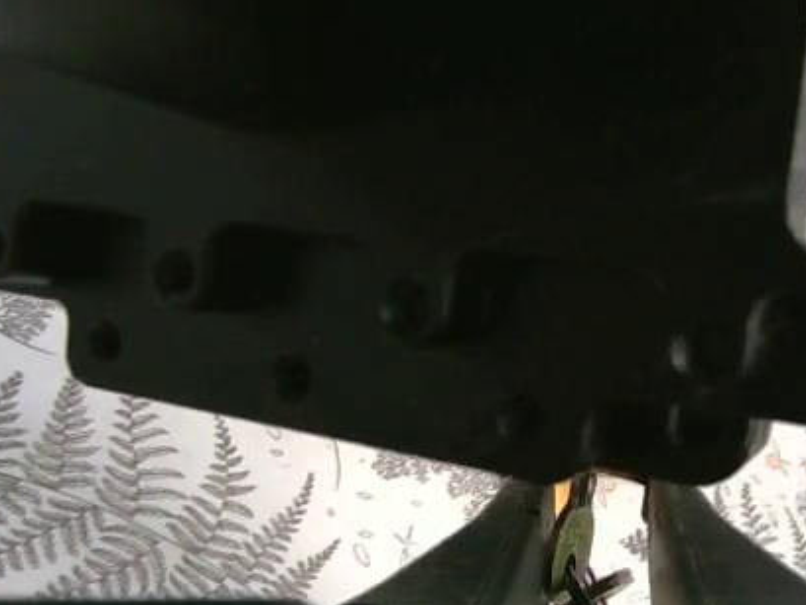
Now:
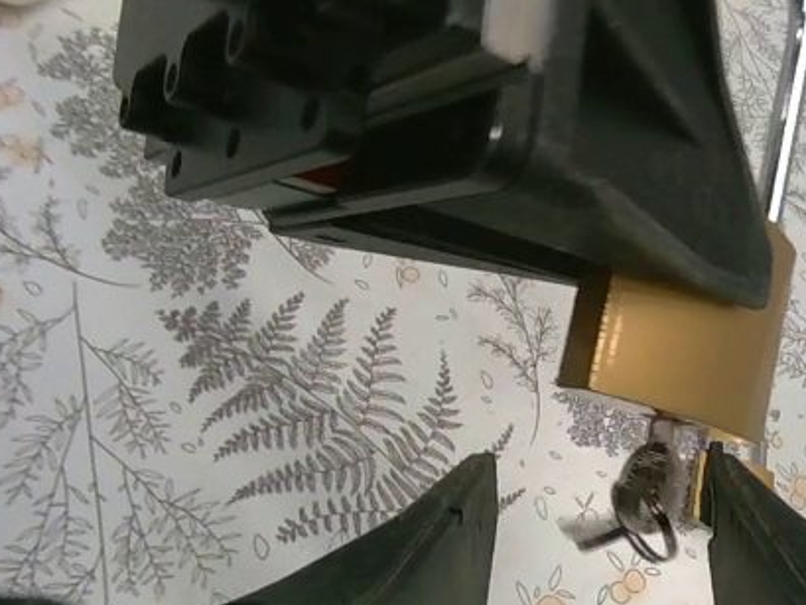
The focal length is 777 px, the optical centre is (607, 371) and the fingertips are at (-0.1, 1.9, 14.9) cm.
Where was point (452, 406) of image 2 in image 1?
[239, 469]
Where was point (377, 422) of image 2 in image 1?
[154, 507]
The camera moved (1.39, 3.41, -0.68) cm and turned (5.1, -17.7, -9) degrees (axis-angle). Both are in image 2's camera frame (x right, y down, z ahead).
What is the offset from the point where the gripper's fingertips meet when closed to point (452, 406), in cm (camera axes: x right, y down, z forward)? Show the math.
Match in image 1: (239, 469)
Lens distortion: small
With the camera's turn undone = (239, 469) rotated by (-5.1, 17.7, 9) degrees = (485, 492)
Parallax in y = 492 - 406 = 86 px
Pixels from centre = 492 - 371 = 121 px
Depth = (focal length * move down - pixels from centre * move ahead) / parallax = (777 * 3.41 - 121 * (-0.68)) / 86 = (2649.57 - (-82.28)) / 86 = 2731.85 / 86 = 31.8 cm
Right of the camera = (x - centre x) * depth / focal length = (452 - 607) * 31.8 / 777 = -6.3 cm
Down from the camera = (y - centre y) * depth / focal length = (406 - 371) * 31.8 / 777 = 1.4 cm
From the fingertips = (right, down, depth) - fingertips = (-6.3, 1.4, 31.8) - (-0.1, 1.9, 14.9) = (-6.2, -0.5, 16.9) cm
If I closed now, would that point be between the fingertips? no
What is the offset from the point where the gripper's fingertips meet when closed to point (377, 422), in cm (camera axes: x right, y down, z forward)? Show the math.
Match in image 1: (154, 507)
Lens distortion: small
With the camera's turn undone = (154, 507) rotated by (-5.1, 17.7, 9) degrees = (411, 511)
Parallax in y = 511 - 422 = 89 px
Pixels from centre = 511 - 371 = 140 px
Depth = (focal length * move down - pixels from centre * move ahead) / parallax = (777 * 3.41 - 140 * (-0.68)) / 89 = (2649.57 - (-95.2)) / 89 = 2744.77 / 89 = 30.8 cm
Right of the camera = (x - centre x) * depth / focal length = (377 - 607) * 30.8 / 777 = -9.1 cm
Down from the camera = (y - centre y) * depth / focal length = (422 - 371) * 30.8 / 777 = 2.0 cm
From the fingertips = (right, down, depth) - fingertips = (-9.1, 2.0, 30.8) - (-0.1, 1.9, 14.9) = (-9.0, 0.1, 15.9) cm
If I closed now, would that point be between the fingertips? no
